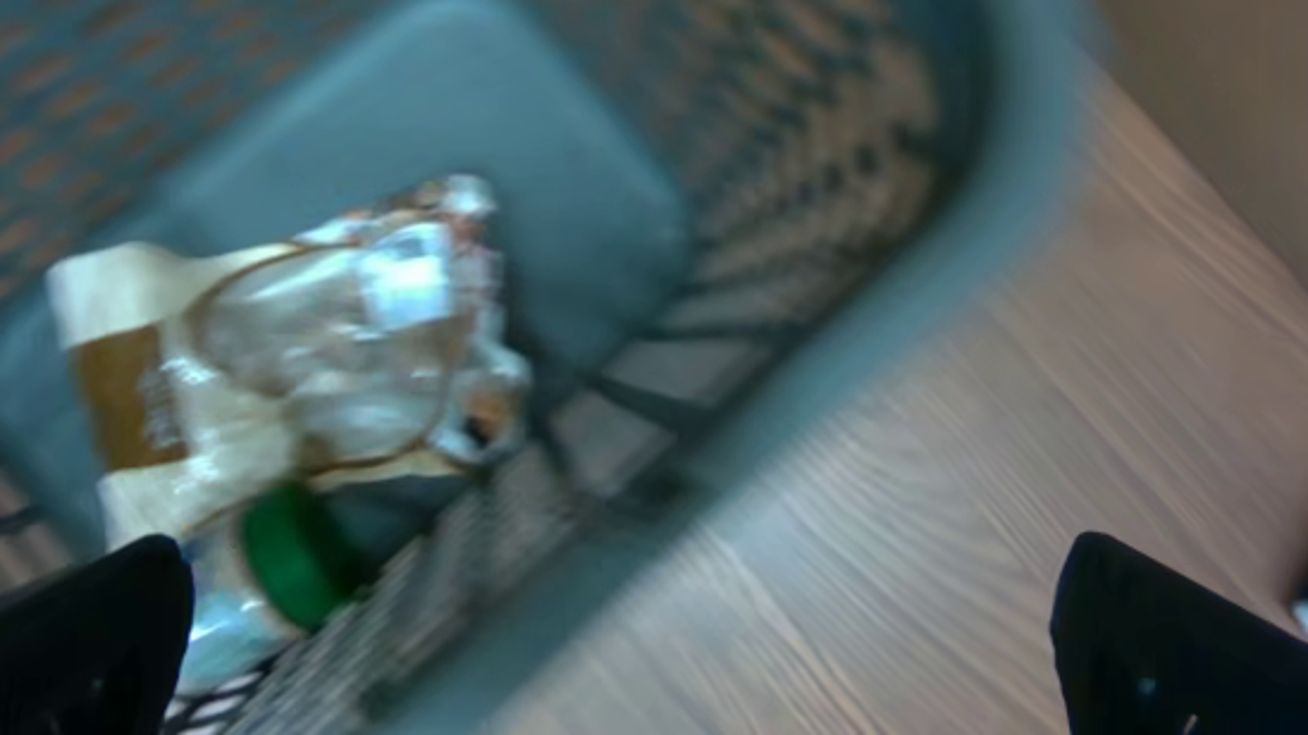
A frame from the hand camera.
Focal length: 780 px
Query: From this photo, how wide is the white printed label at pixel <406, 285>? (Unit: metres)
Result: 0.04 metres
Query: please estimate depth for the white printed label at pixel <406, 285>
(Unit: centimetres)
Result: 39 centimetres
